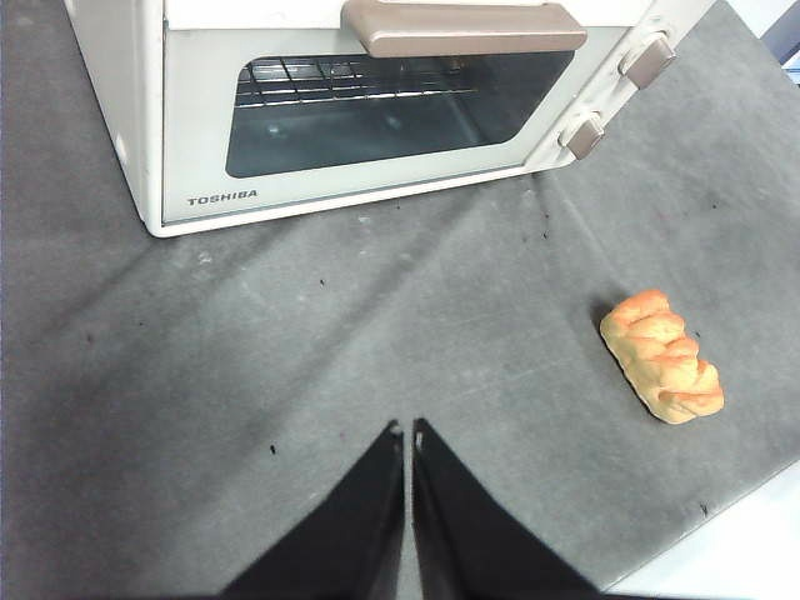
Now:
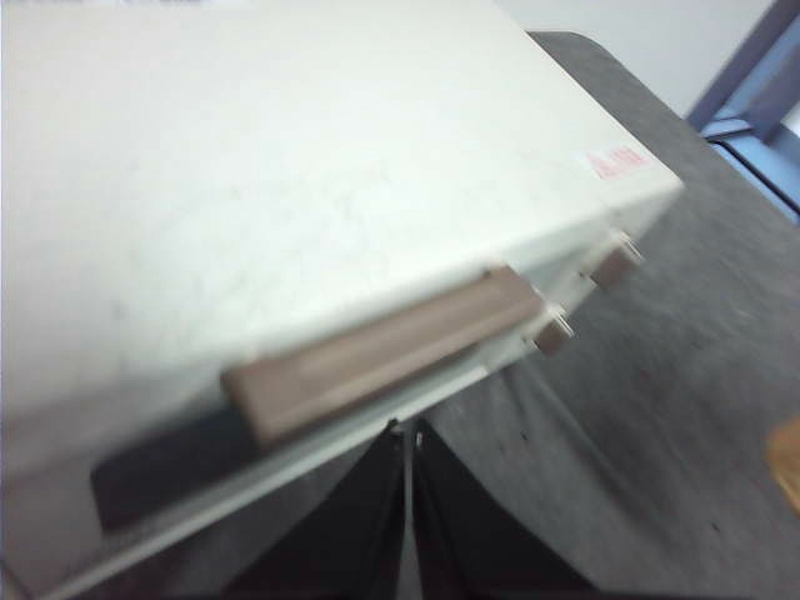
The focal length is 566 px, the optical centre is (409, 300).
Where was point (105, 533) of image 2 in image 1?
[226, 171]
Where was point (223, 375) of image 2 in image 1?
[345, 6]
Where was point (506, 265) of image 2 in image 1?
[561, 5]
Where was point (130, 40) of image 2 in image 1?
out of view
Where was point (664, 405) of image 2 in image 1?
[672, 242]
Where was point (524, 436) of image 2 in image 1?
[545, 235]
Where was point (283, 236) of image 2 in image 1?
out of view
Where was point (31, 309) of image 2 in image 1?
out of view
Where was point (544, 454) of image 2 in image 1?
[559, 251]
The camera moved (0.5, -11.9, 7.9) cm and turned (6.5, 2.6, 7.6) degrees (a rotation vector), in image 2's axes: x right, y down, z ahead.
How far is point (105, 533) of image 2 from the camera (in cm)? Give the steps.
Match in image 1: (226, 171)
Lens distortion: small
Without the rotation = (226, 171) rotated by (-6.5, -2.6, -7.6) degrees = (189, 262)
Shift in y = 262 - 533 = -271 px
Pixels from centre = 262 - 300 = -38 px
Depth = (focal length * move down - pixels from centre * move ahead) / shift = (566 * (-11.9) - (-38) * 7.9) / (-271) = (-6735.4 - (-300.2)) / (-271) = -6435.2 / (-271) = 23.7 cm
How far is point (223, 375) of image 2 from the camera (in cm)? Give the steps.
Match in image 1: (345, 6)
Lens distortion: small
Without the rotation = (345, 6) rotated by (-6.5, -2.6, -7.6) degrees = (290, 93)
Shift in y = 93 - 375 = -282 px
Pixels from centre = 93 - 300 = -207 px
Depth = (focal length * move down - pixels from centre * move ahead) / shift = (566 * (-11.9) - (-207) * 7.9) / (-282) = (-6735.4 - (-1635.3)) / (-282) = -5100.1 / (-282) = 18.1 cm
